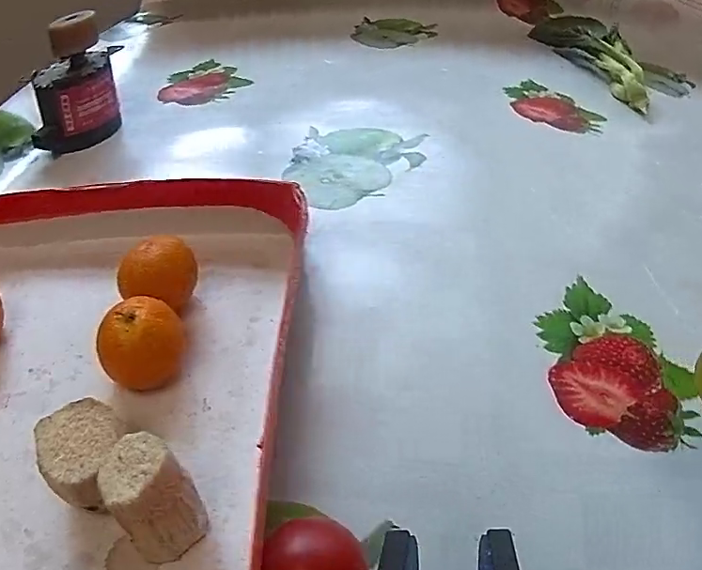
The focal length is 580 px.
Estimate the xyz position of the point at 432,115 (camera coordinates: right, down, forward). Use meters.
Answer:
(0.052, -0.118, 0.385)

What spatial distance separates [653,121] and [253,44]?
351 mm

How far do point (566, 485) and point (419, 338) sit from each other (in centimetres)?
8.5

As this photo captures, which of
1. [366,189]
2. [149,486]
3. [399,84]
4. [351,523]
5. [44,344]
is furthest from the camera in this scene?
[399,84]

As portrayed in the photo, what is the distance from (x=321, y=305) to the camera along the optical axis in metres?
0.251

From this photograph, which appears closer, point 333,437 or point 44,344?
point 333,437

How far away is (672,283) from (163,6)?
0.569m

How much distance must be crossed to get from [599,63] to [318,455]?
1.438 feet

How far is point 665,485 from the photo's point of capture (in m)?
0.183

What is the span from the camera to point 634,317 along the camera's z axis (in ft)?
0.814

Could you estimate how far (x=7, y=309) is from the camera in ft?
0.825

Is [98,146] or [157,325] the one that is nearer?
[157,325]

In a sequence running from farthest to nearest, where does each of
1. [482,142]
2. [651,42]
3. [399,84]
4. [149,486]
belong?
[651,42] → [399,84] → [482,142] → [149,486]

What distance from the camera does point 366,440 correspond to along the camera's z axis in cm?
20.1

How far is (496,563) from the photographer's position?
96 mm

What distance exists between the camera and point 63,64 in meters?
0.355

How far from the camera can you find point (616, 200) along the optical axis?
32.0 cm

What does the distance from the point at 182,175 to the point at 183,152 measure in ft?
0.093

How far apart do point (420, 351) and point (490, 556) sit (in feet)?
0.437

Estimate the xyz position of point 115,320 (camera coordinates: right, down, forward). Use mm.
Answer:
(-88, 10, 203)

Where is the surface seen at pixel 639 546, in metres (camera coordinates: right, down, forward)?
(0.098, 0.088, 0.166)

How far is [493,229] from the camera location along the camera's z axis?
0.292 m

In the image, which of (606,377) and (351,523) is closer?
(351,523)
